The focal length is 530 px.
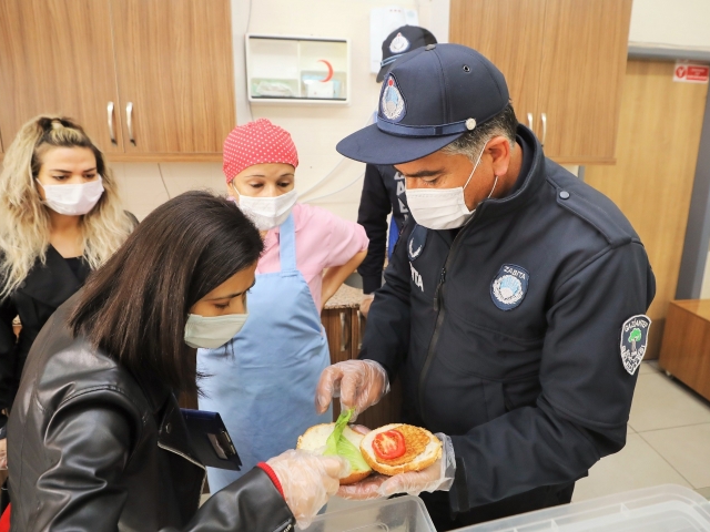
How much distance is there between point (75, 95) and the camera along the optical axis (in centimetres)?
218

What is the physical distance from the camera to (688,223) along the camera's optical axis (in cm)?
348

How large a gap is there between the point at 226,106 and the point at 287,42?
1.80 feet

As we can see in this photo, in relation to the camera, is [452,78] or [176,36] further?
[176,36]

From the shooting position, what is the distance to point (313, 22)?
2.65 metres

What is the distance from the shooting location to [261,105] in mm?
2693

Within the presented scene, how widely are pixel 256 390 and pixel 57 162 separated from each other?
935mm

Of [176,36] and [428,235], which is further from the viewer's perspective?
[176,36]

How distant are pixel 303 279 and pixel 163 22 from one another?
4.36 feet

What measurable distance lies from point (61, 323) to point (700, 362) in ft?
11.2

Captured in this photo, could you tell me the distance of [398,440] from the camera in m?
1.04

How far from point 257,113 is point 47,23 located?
0.93m

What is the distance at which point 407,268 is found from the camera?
4.73 ft

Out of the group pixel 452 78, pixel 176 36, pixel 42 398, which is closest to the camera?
pixel 42 398

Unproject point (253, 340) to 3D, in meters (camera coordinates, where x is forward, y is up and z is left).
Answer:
(1.52, -0.21, 0.29)

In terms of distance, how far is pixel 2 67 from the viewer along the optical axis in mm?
2104

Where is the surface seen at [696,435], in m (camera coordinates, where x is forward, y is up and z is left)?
(2.81, -0.94, -1.89)

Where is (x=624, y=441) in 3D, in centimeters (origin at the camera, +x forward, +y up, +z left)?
(98, -34, -51)

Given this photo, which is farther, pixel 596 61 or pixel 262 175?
pixel 596 61

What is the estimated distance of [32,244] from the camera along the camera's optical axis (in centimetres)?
164

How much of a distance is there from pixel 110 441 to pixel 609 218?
2.97ft

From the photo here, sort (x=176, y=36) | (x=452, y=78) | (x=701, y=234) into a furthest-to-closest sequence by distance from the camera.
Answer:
(x=701, y=234) → (x=176, y=36) → (x=452, y=78)

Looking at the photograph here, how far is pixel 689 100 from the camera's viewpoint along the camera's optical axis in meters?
3.29
